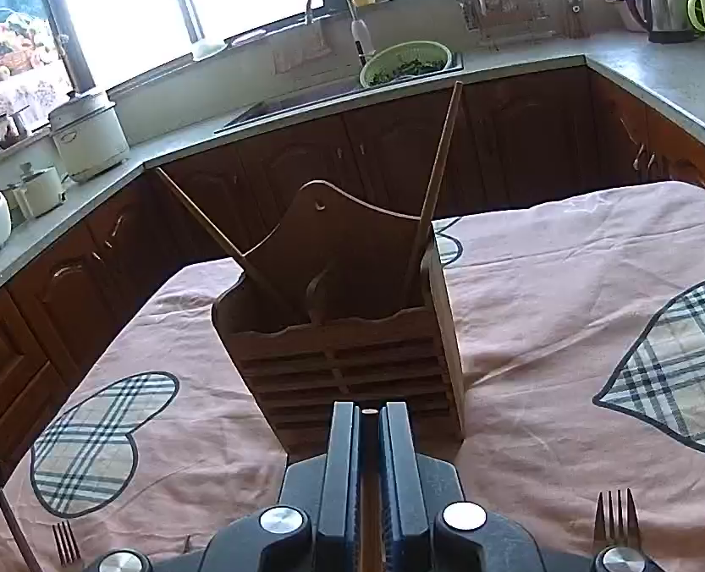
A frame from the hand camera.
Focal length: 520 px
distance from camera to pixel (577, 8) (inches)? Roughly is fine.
54
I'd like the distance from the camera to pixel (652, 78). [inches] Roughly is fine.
31
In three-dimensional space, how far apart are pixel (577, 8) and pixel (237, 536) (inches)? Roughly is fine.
68
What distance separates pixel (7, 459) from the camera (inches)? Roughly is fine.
37
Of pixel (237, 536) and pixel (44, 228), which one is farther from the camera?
pixel (44, 228)
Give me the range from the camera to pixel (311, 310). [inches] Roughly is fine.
12
